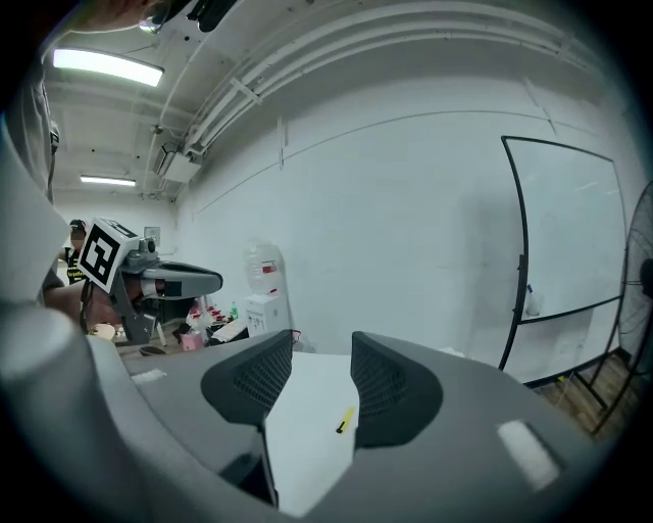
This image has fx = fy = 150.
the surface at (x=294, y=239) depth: 128.8 centimeters.
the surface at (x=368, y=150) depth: 94.5 centimeters.
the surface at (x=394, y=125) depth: 83.9 centimeters.
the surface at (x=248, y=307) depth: 125.1 centimeters.
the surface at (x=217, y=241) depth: 197.0 centimeters.
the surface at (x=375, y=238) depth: 97.5 centimeters.
